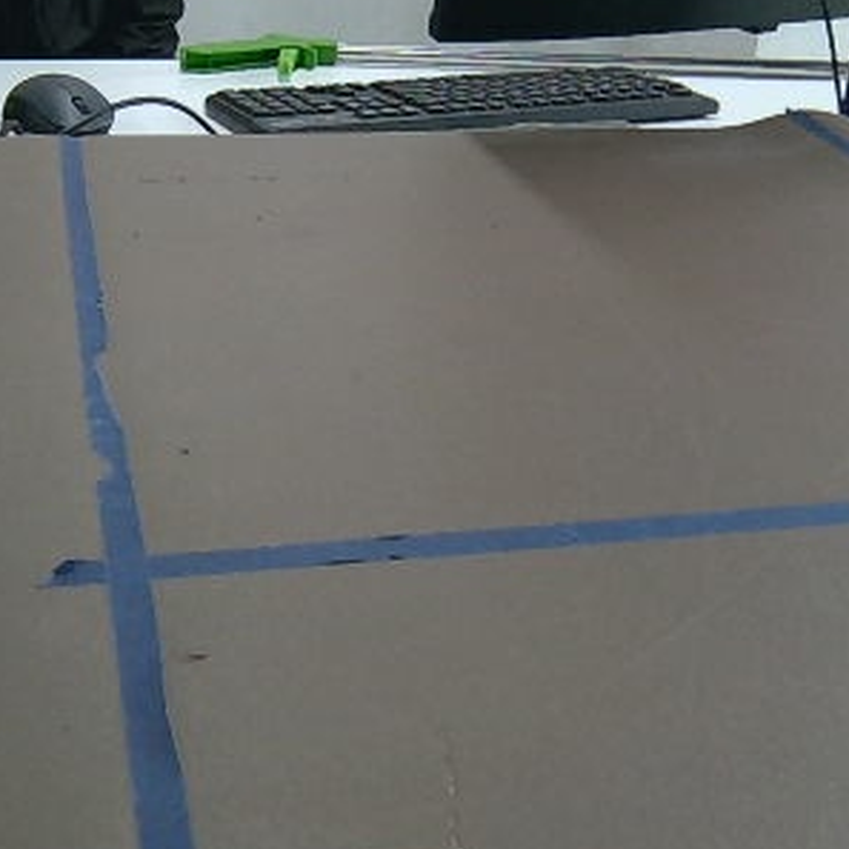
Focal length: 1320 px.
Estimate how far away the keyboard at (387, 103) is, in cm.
121.9
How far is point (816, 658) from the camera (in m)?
0.297
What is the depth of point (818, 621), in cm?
30.9
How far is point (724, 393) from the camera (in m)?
0.423
